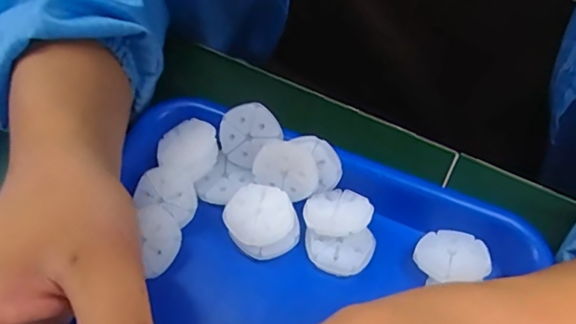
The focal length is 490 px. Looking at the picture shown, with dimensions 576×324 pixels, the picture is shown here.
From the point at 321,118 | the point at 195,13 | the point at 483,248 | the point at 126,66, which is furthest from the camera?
the point at 321,118

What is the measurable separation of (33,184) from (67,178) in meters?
0.012

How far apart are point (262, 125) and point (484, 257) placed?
142mm

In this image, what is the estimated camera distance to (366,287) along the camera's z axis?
27.1 centimetres

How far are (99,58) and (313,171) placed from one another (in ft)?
0.445

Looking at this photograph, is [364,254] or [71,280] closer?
[71,280]

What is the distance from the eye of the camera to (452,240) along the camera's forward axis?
272mm

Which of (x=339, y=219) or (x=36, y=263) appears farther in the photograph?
(x=339, y=219)

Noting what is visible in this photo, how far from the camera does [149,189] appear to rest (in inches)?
10.97

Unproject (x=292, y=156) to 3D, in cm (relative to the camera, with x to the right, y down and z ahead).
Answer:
(0.3, -0.3, 27.8)

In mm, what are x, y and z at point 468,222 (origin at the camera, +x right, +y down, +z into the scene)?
(102, 34, 275)

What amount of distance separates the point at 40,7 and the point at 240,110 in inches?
4.60

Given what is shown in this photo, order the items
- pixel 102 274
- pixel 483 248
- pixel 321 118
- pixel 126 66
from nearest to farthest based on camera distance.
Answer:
pixel 102 274 → pixel 483 248 → pixel 126 66 → pixel 321 118

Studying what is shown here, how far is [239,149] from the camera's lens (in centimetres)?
29.5

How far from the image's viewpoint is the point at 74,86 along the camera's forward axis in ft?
0.772

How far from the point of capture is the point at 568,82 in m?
0.267

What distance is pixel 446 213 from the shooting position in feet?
0.923

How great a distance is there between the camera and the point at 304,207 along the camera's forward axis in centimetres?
28.1

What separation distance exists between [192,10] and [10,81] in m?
0.144

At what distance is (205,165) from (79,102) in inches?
3.16

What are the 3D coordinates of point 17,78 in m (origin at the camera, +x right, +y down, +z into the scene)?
(-0.140, -0.043, 0.251)

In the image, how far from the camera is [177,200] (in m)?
0.274
